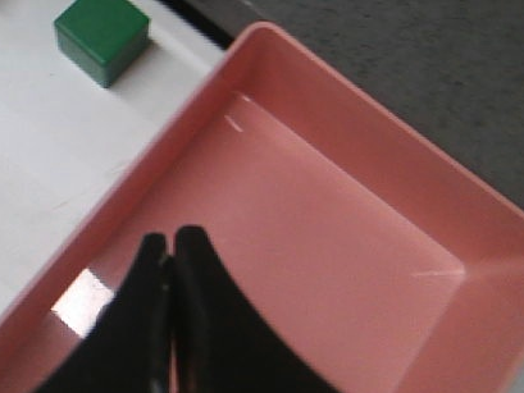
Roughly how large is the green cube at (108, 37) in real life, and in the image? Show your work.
Real size ≈ 5.9 cm
Edge pixels: (73, 4), (132, 60)
Size in the image = sqrt((132 - 73)^2 + (60 - 4)^2) = 81 px
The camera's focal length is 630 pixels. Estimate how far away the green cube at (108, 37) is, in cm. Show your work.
Distance = focal length * real size / size in the image = 630 * 5.9 / 81 = 45.9 cm
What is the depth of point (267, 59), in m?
0.415
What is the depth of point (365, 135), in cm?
40.0
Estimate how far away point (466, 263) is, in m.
0.447
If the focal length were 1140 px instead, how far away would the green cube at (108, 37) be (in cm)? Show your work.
Distance = focal length * real size / size in the image = 1140 * 5.9 / 81 = 83.0 cm
